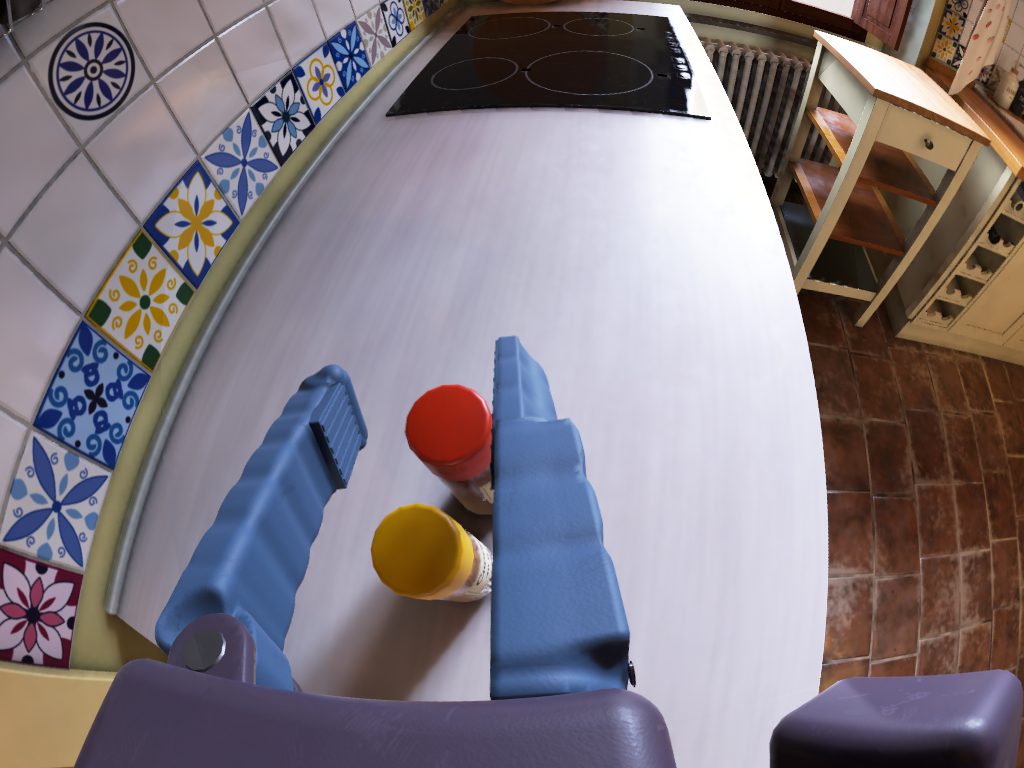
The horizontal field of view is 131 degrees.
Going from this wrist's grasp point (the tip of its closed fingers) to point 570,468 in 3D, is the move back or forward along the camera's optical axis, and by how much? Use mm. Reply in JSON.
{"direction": "back", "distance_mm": 93}

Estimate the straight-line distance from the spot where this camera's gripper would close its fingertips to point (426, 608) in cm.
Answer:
18.1

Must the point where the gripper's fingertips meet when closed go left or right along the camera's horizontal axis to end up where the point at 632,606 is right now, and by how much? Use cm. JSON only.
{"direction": "right", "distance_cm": 8.3}

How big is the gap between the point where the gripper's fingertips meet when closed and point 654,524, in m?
0.167

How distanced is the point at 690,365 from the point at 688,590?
172mm

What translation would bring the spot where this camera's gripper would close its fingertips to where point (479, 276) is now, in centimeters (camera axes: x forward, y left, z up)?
(21.1, 2.5, 9.6)

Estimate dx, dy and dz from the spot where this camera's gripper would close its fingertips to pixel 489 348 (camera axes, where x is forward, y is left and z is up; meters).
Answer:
(0.171, 0.013, 0.026)

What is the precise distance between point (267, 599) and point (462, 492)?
0.153m

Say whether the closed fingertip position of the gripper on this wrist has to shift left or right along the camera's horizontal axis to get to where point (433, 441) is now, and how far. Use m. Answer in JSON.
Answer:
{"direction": "left", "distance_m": 0.031}

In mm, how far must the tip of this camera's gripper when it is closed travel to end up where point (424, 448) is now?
49

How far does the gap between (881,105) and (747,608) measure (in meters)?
1.157

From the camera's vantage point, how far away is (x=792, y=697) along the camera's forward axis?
0.681 ft

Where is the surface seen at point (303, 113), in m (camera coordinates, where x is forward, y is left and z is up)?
(0.496, 0.290, 0.376)

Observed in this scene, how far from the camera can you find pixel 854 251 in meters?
1.269

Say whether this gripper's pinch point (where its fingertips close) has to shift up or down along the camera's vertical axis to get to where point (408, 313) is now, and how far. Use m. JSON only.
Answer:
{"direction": "up", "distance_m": 0.060}

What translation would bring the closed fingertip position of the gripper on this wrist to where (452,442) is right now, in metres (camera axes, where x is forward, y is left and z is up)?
(0.009, 0.022, -0.030)

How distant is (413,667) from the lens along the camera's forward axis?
252mm

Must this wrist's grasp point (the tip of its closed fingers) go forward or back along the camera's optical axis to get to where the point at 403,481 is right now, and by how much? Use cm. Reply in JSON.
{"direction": "forward", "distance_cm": 12.4}

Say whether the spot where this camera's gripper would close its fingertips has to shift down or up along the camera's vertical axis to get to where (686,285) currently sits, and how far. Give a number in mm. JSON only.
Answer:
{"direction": "up", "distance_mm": 85}

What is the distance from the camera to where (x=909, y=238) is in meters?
0.963
